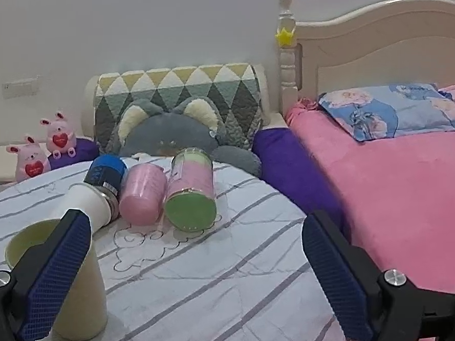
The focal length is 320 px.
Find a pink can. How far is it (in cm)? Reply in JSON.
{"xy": [145, 187], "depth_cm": 41.6}
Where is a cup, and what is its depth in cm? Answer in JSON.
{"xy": [82, 316], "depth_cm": 22.3}
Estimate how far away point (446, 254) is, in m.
0.426
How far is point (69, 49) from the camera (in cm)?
135.6
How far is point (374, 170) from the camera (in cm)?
76.9
